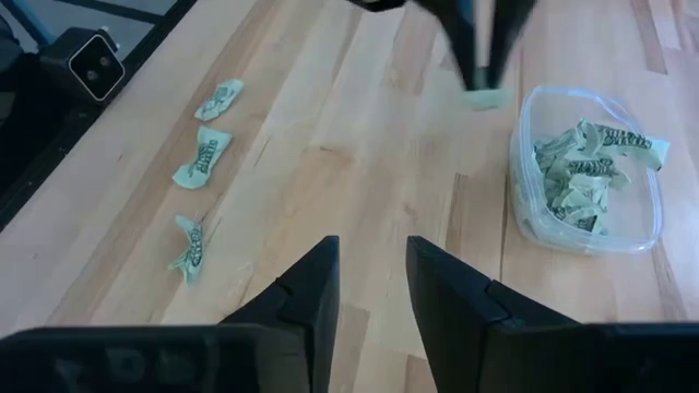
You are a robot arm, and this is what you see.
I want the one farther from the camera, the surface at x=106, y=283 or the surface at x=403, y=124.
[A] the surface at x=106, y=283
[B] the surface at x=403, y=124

B

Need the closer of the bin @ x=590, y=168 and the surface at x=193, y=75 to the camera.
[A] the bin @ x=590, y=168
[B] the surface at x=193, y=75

A

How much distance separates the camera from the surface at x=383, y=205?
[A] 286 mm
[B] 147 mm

A

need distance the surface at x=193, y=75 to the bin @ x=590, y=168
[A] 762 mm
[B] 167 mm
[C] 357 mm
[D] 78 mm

C

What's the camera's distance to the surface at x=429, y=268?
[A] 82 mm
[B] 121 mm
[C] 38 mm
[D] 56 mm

A

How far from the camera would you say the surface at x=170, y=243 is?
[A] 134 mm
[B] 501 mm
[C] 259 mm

C

